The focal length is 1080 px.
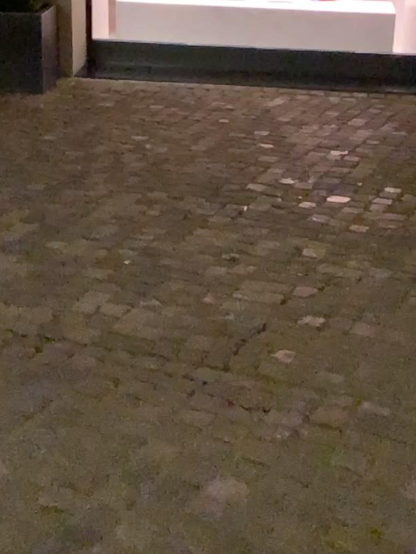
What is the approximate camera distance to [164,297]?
376 centimetres

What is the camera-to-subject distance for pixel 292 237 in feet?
14.3

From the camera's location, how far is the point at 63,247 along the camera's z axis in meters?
4.23

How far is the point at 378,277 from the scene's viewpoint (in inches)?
156

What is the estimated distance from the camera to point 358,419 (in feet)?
9.67

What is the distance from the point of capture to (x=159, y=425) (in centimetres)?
290
